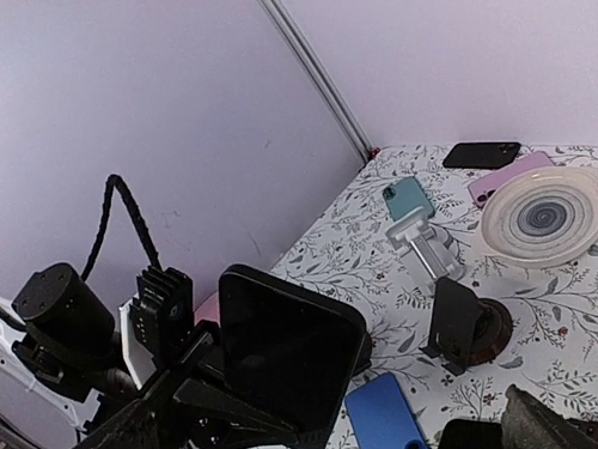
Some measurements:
Distance from camera: which is greater, pixel (281, 113) or pixel (128, 24)? -> pixel (281, 113)
Distance from camera: which is greater, pixel (60, 392) or pixel (410, 406)? -> pixel (410, 406)
Distance from camera: which is greater, pixel (11, 340) or pixel (48, 169)? -> pixel (48, 169)
Work out how far pixel (341, 243) is from the camera's viewpoint. [mm] A rough figure will do. Leave out the unit. -> 751
How much distance lies between pixel (48, 169) and pixel (281, 113), point to point in mm? A rough figure will do. Leave out the unit. -> 500
